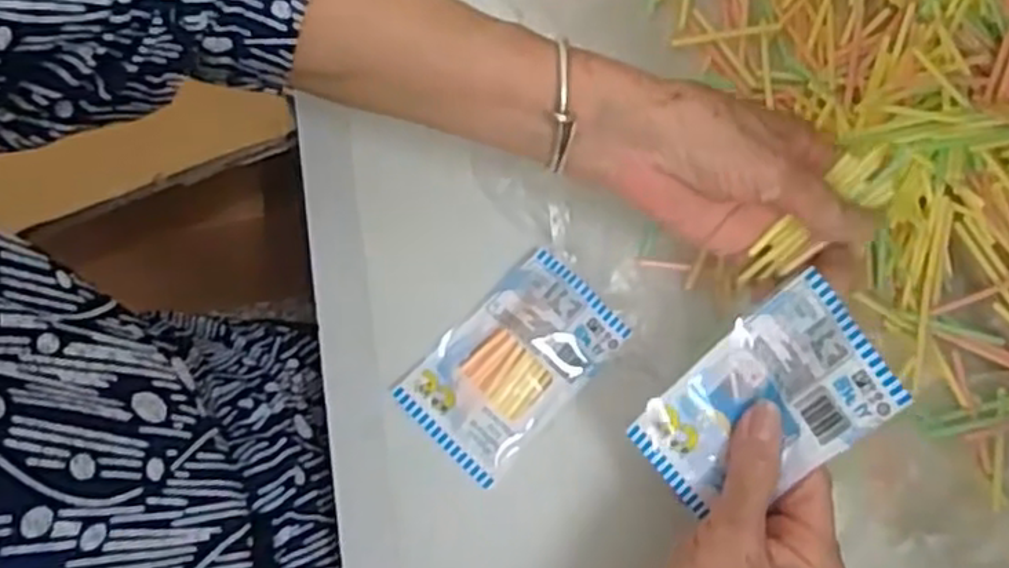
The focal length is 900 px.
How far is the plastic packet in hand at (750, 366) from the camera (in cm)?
36.7
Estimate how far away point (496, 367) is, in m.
0.432
